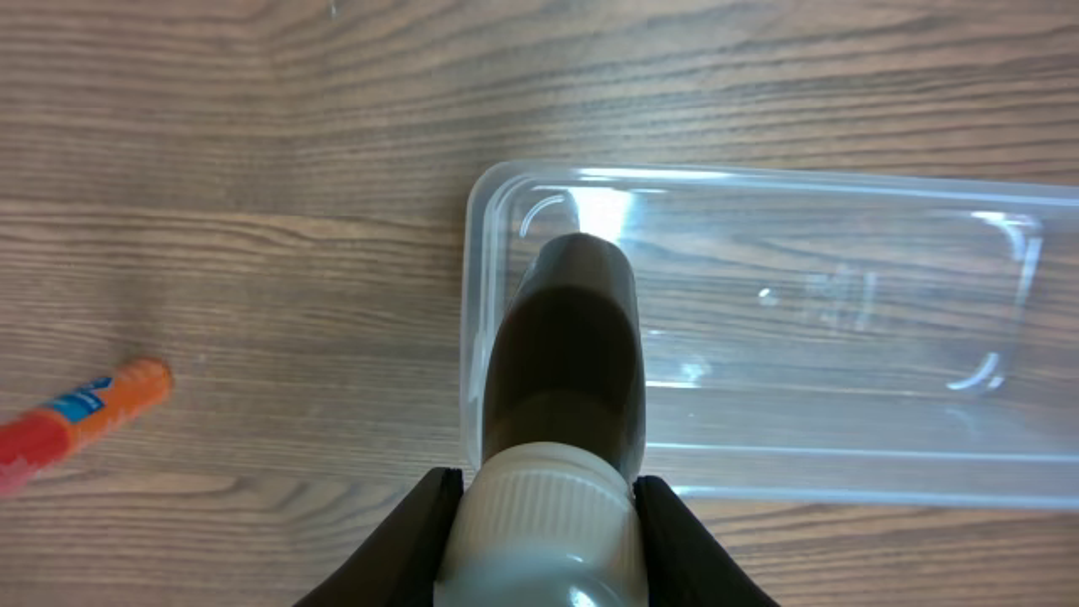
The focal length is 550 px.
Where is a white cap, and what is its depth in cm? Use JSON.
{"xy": [545, 550], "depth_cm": 6.7}
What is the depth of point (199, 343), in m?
0.31
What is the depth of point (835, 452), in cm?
33.4
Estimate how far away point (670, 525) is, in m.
0.07
